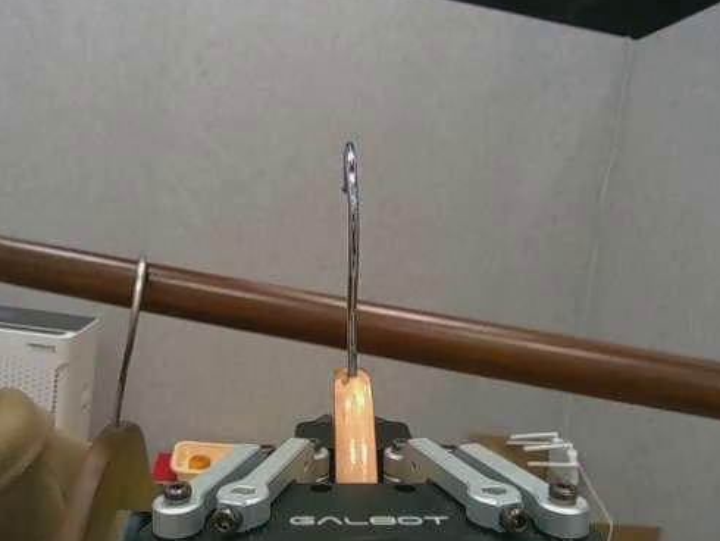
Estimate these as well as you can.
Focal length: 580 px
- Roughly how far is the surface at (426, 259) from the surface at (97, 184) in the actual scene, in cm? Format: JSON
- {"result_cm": 56.8}
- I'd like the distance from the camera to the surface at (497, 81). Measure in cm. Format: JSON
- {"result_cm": 101.7}
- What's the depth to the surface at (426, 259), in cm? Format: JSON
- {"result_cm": 103.0}
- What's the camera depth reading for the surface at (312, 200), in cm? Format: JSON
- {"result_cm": 97.5}
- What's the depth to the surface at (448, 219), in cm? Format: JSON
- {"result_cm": 102.8}
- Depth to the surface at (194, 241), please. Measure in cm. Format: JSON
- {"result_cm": 95.3}
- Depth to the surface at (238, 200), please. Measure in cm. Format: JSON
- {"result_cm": 95.9}
